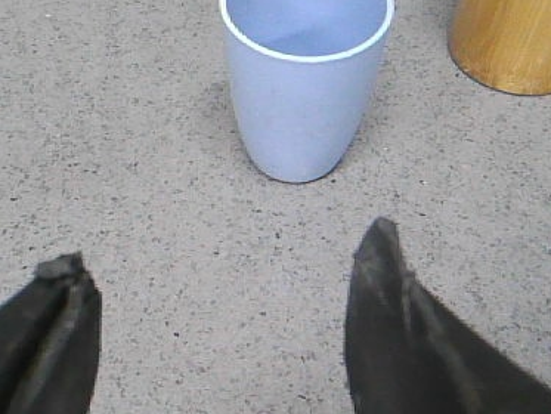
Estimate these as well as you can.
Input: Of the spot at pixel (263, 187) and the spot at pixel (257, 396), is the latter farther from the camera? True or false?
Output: false
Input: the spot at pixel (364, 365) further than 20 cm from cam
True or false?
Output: false
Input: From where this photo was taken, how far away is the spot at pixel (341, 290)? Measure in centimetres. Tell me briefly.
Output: The camera is separated from the spot at pixel (341, 290) by 35.7 cm.
